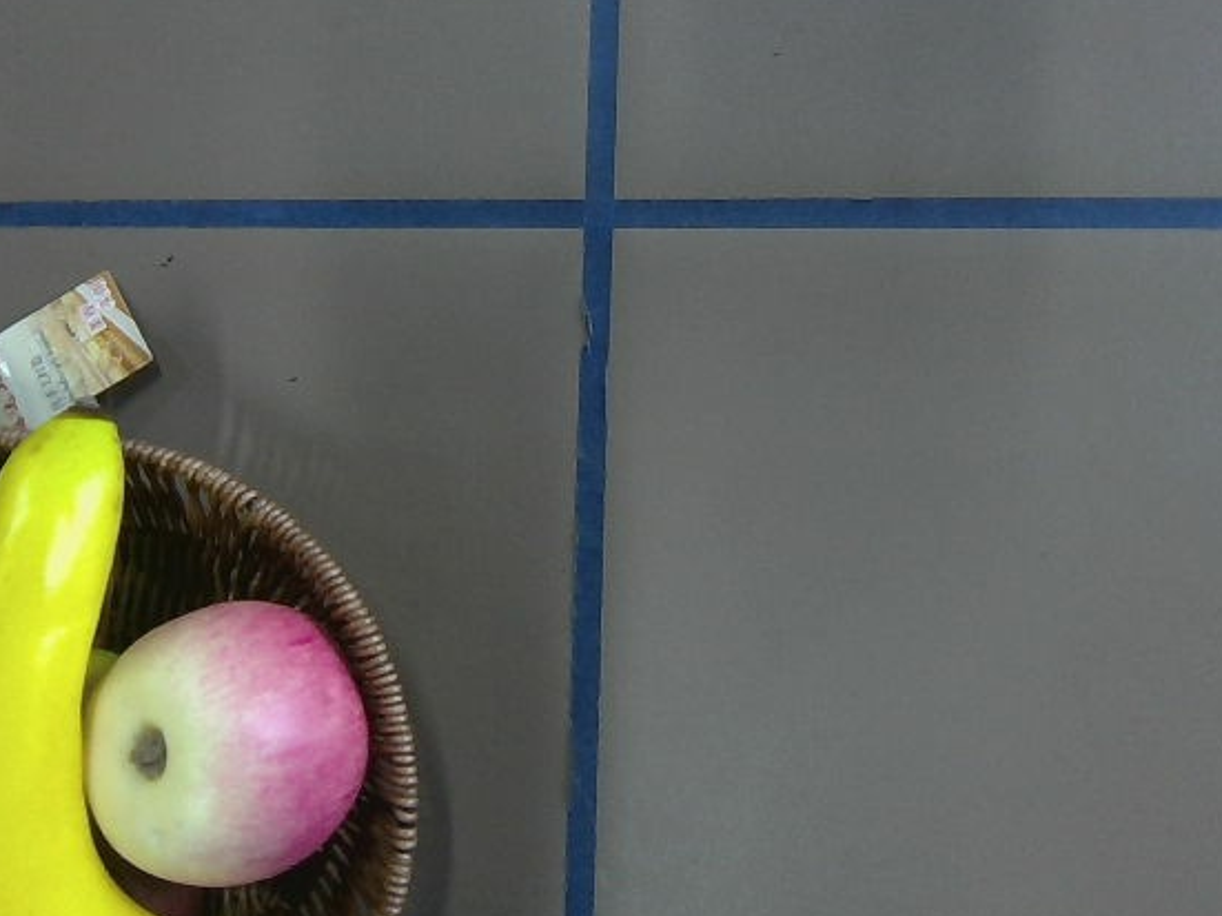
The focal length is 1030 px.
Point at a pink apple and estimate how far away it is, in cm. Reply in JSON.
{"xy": [225, 726], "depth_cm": 28.1}
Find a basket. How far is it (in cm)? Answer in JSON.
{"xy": [205, 540], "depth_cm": 35.8}
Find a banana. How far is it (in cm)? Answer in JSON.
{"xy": [3, 826], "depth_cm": 26.8}
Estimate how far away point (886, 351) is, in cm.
34.3
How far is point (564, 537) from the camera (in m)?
0.356
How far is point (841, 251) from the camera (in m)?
0.345
